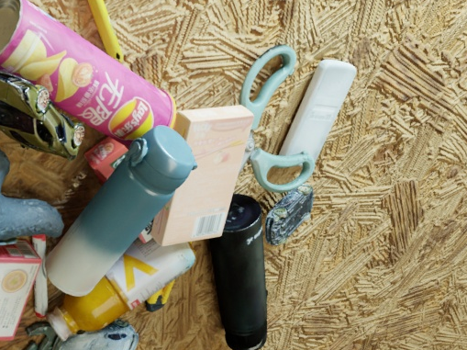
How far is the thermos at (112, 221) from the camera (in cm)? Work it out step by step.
Opposite edges: (180, 134), (57, 289)
True span across the view ≈ 20.5 cm
Apparent span = sqrt((180 - 57)^2 + (289 - 134)^2) = 198 px
Focal length ≈ 840 px
Depth = focal length * true span / apparent span = 840 * 20.5 / 198 = 87.0 cm
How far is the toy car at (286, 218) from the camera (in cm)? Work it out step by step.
Opposite edges: (313, 189), (265, 237)
True span across the view ≈ 8.7 cm
Apparent span = sqrt((313 - 265)^2 + (237 - 189)^2) = 68 px
Depth = focal length * true span / apparent span = 840 * 8.7 / 68 = 107.5 cm
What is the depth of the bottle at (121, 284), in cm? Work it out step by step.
Opposite edges: (62, 339), (183, 243)
True span across the view ≈ 18.3 cm
Apparent span = sqrt((183 - 62)^2 + (339 - 243)^2) = 154 px
Depth = focal length * true span / apparent span = 840 * 18.3 / 154 = 99.8 cm
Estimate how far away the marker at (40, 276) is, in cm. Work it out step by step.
Opposite edges: (39, 235), (41, 317)
True span across the view ≈ 9.3 cm
Apparent span = sqrt((41 - 39)^2 + (317 - 235)^2) = 82 px
Depth = focal length * true span / apparent span = 840 * 9.3 / 82 = 95.3 cm
